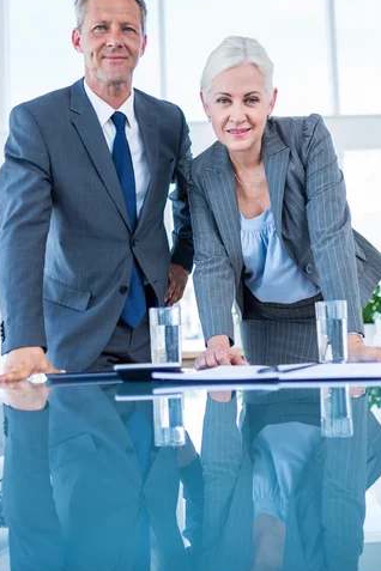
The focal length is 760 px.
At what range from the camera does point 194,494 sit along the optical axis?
402 millimetres

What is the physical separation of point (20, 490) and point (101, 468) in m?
0.06

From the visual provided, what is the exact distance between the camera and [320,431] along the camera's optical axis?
602 mm

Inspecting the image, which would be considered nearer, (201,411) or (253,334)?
(201,411)

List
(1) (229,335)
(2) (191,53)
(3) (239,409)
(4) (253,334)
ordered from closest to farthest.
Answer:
(3) (239,409) → (1) (229,335) → (4) (253,334) → (2) (191,53)

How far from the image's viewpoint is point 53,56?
7.08 m

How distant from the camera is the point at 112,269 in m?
1.82

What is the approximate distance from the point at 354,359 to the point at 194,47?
603 cm

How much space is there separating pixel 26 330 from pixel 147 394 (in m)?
0.60

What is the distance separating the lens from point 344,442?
547 mm

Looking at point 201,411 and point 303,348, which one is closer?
point 201,411

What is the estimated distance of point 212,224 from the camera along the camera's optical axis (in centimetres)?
188

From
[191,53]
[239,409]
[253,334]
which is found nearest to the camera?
[239,409]

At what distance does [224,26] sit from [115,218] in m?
5.67

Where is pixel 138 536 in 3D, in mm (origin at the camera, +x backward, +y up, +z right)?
(-320, -107, -22)

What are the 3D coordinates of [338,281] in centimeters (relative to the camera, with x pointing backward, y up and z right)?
(-171, 1, 33)

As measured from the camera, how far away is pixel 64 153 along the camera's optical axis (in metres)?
1.87

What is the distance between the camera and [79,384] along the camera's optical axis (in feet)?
4.23

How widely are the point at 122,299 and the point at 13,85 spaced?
588 centimetres

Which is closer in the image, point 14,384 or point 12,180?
point 14,384

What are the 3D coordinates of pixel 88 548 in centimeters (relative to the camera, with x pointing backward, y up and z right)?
(-31, -11, -4)

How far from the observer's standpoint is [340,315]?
140 centimetres

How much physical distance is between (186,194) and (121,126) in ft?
0.95
